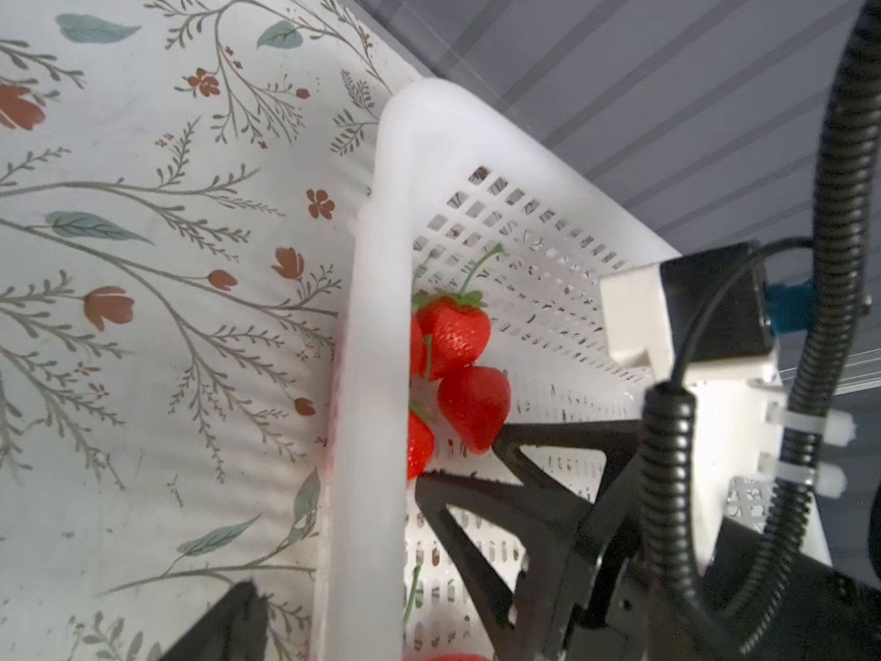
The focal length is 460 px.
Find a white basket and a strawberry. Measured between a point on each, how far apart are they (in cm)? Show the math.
White basket: pixel (471, 188), depth ≈ 20.3 cm
Strawberry: pixel (480, 424), depth ≈ 23.3 cm
Gap across the image ≈ 10.3 cm
Depth gap = 23.3 − 20.3 = 3.0 cm
Total distance = √(gap across the image² + depth gap²) = √(10.3² + 3.0²) = 10.7 cm
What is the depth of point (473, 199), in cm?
20.8
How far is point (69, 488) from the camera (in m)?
0.15
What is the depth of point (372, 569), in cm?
9.9
